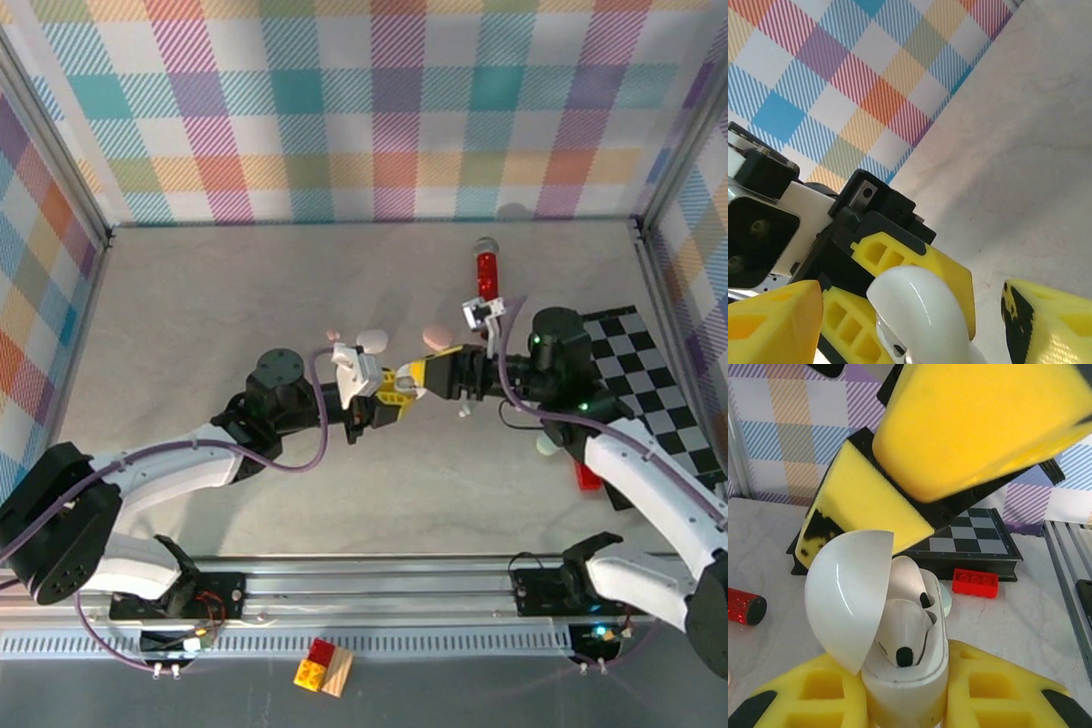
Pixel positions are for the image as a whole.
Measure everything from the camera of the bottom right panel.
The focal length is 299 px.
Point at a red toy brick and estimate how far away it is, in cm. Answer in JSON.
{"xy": [976, 584], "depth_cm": 43.1}
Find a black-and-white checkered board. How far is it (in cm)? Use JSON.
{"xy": [971, 534], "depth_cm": 50.4}
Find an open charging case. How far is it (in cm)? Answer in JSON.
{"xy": [903, 686], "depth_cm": 5.8}
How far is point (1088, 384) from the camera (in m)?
0.050
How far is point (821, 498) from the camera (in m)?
0.110
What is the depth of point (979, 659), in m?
0.073
